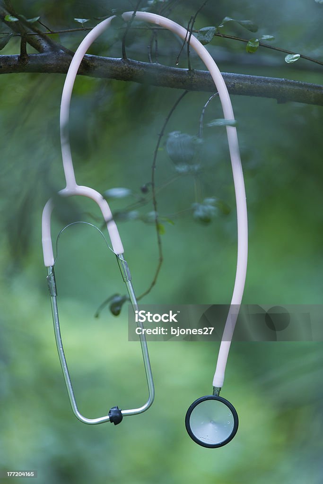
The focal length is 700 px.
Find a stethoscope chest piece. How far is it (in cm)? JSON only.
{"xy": [211, 421], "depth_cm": 60.1}
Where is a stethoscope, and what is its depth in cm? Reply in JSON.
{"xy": [208, 408], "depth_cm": 60.3}
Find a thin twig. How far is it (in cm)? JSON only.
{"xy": [153, 195], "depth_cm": 58.1}
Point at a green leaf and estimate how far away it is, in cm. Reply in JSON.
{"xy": [240, 22], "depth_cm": 60.0}
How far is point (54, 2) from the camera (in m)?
0.69
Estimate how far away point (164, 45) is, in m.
0.76
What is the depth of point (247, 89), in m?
0.66
